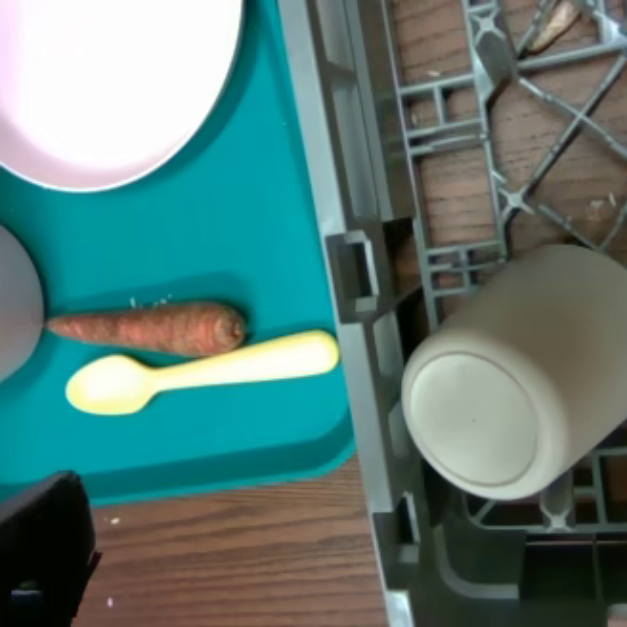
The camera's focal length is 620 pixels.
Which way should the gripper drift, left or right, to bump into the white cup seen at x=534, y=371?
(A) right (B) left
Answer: (A)
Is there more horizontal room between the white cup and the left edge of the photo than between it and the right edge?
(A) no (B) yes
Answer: (B)
